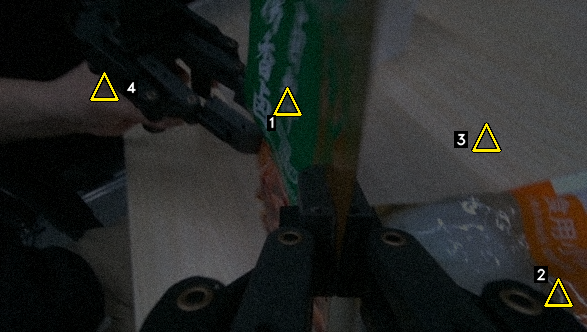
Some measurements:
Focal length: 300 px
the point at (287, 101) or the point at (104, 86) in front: the point at (287, 101)
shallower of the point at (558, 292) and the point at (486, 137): the point at (558, 292)
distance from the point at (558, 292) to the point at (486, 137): 0.137 m
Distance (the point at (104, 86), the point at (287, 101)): 0.168 m
